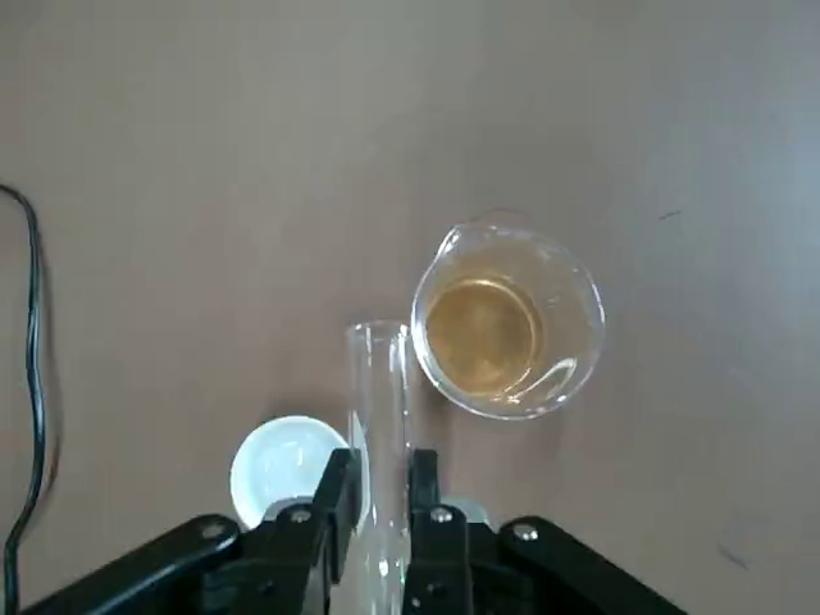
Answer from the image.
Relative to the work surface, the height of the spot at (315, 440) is 2.2 centimeters.
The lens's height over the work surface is 29.6 centimeters.
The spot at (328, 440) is 2.2 centimeters above the work surface.
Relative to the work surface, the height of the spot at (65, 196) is 0.0 centimeters.
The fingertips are 13.5 centimeters off the work surface.
